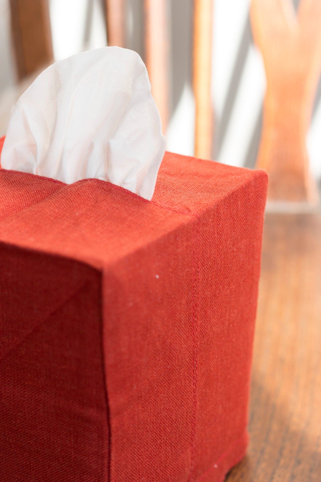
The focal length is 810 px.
depth of the white tissue @ (89, 123): 37.5 cm
breadth of the white tissue @ (89, 123): 7.0 cm
